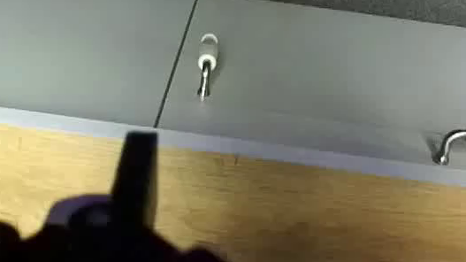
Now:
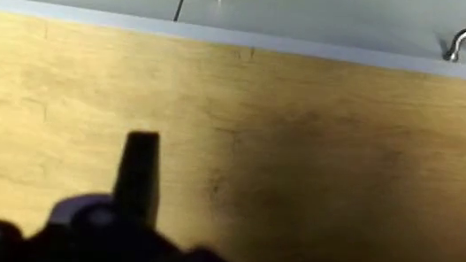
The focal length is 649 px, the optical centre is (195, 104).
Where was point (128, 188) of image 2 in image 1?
on the gripper
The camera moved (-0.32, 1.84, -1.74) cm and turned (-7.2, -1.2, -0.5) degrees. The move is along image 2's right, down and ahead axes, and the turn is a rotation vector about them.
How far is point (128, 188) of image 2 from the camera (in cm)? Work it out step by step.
Same point in image 1: it moves with the camera, so can't triangulate
Estimated depth ≈ 13.6 cm
